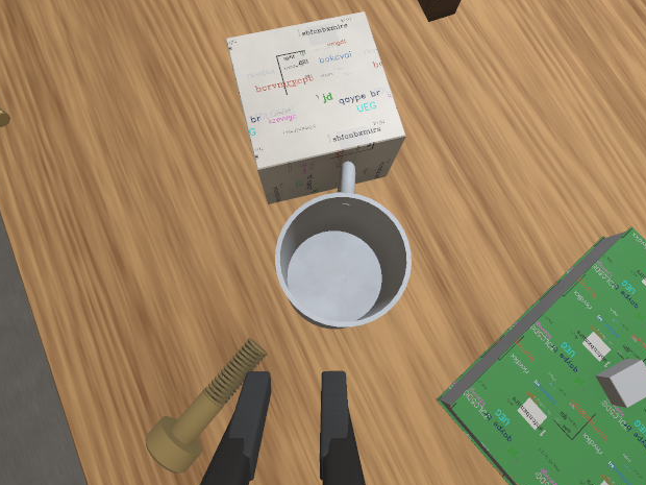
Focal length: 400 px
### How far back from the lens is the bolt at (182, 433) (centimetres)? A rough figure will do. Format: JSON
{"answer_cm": 28}

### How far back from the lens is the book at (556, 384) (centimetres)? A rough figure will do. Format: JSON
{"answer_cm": 29}

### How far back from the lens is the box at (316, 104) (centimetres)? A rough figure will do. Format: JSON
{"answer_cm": 29}

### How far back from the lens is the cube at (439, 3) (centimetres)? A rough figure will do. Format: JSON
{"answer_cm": 37}

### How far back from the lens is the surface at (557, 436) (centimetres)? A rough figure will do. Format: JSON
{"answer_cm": 28}

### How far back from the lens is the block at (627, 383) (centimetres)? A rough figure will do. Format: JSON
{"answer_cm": 28}

